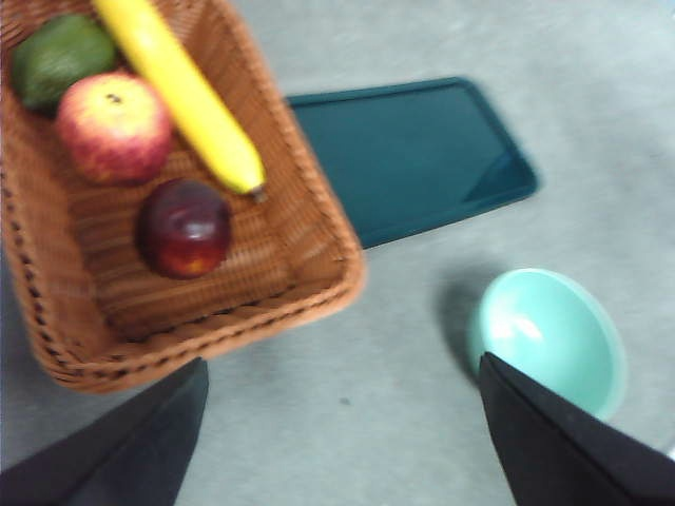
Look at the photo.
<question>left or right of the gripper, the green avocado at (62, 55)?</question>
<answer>left</answer>
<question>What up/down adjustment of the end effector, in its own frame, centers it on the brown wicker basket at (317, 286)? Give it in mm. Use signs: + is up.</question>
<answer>-65</answer>
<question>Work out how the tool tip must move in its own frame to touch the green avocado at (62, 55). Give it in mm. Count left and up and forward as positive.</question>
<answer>(191, 83, 244)</answer>
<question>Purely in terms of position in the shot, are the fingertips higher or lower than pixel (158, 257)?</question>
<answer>Lower</answer>
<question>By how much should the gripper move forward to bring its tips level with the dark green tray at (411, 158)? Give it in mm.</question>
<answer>370</answer>
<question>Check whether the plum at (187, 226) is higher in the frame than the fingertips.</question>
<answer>Yes</answer>
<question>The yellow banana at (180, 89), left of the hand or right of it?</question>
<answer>left</answer>
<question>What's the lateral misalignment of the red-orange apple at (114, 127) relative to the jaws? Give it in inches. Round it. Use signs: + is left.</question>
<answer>6</answer>
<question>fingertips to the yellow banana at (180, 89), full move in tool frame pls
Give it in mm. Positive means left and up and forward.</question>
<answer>(121, 61, 265)</answer>
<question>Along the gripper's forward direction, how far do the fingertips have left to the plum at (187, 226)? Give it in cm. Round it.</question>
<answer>17</answer>
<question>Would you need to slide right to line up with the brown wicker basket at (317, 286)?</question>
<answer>No</answer>
